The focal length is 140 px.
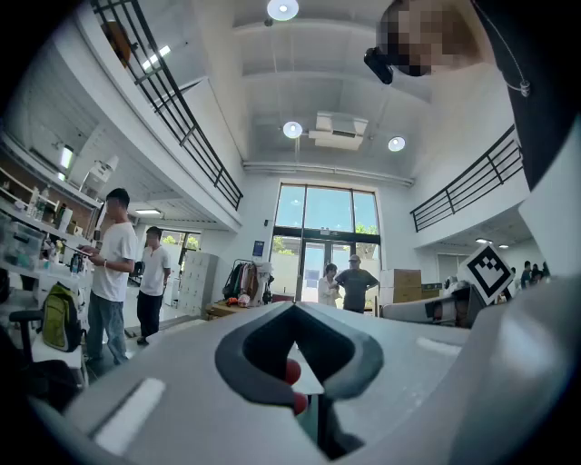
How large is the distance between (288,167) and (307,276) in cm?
332.4

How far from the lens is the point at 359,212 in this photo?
4185 mm

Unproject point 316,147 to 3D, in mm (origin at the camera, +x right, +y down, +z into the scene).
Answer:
(797, -2878, 4046)

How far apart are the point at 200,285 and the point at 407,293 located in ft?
15.029

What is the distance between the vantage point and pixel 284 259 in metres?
3.856

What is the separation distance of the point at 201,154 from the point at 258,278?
3.049m

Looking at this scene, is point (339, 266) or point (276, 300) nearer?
point (276, 300)

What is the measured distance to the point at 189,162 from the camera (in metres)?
1.661

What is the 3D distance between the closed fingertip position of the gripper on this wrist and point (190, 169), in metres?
2.486

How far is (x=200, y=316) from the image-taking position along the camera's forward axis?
2.704 m

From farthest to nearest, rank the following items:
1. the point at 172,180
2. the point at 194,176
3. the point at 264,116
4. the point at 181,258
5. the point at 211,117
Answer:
1. the point at 181,258
2. the point at 264,116
3. the point at 211,117
4. the point at 194,176
5. the point at 172,180

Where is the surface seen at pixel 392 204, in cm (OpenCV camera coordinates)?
(329.8, -97.8, 386.3)

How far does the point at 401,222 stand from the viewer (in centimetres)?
366.9

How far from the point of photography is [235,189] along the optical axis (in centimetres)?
376.9

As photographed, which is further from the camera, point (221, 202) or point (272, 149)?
point (272, 149)

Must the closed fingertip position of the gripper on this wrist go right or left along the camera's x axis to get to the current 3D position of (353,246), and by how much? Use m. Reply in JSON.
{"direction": "right", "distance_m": 1.796}

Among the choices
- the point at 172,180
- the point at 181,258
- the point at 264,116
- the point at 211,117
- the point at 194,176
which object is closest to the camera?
the point at 172,180

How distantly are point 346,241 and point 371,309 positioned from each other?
78.06 inches

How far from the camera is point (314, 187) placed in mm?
4473

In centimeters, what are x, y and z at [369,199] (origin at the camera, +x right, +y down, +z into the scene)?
(266.7, -122.4, 432.0)

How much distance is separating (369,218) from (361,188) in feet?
3.560

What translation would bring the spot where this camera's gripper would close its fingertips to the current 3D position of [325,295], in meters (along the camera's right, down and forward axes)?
(0.493, 0.872, 1.827)

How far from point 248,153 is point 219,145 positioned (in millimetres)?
1292

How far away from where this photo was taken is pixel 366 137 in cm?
347.2

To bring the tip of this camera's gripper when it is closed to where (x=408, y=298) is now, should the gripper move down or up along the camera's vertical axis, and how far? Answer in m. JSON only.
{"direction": "down", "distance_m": 1.125}

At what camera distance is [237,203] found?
3937 mm
